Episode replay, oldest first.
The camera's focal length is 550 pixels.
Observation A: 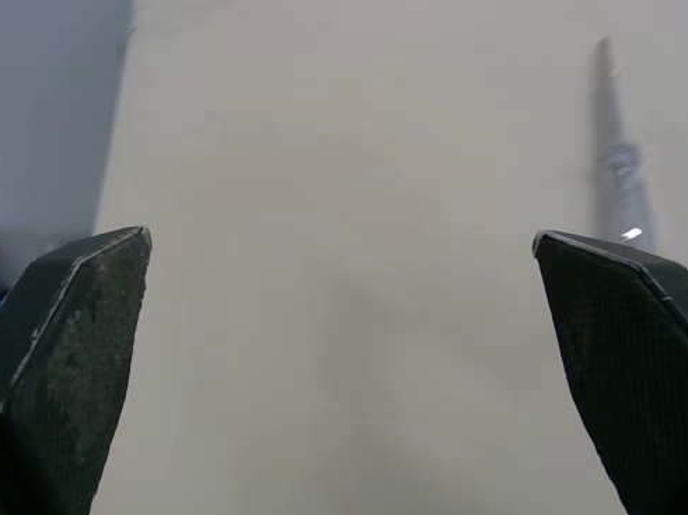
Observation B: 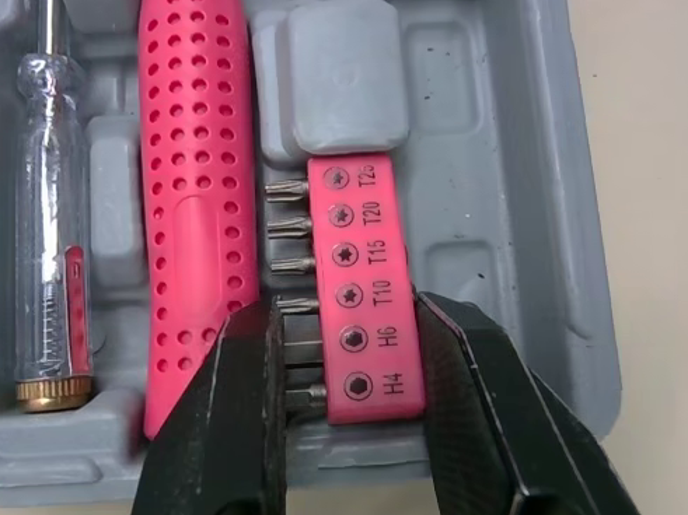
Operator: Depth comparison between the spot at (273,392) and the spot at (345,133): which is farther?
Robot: the spot at (345,133)
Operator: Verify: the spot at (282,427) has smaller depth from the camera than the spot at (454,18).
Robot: yes
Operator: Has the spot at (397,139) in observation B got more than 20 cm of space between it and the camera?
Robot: no
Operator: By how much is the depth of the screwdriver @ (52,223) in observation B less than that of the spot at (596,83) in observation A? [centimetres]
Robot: 11.8 cm
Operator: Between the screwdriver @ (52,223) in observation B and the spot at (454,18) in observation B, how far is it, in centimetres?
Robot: 9.0 cm
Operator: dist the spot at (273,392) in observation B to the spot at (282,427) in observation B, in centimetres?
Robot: 1.4 cm
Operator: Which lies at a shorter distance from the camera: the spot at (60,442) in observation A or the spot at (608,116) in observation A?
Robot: the spot at (60,442) in observation A
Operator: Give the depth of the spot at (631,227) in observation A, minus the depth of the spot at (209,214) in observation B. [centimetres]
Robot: 7.6 cm
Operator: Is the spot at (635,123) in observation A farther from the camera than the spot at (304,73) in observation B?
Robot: yes
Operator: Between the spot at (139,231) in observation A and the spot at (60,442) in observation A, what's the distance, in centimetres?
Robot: 4.4 cm
